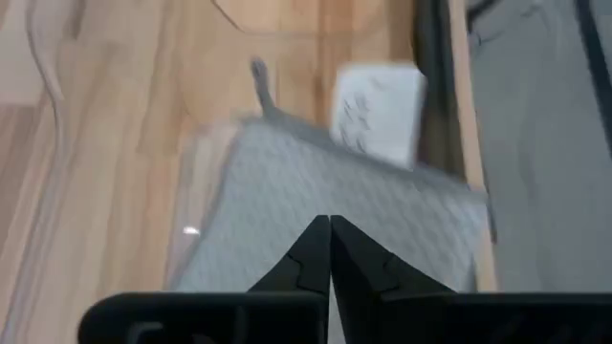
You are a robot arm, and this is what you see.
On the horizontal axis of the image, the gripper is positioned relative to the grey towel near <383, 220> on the left.
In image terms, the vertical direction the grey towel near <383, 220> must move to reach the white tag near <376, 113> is up.
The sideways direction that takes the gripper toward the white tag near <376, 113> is right.
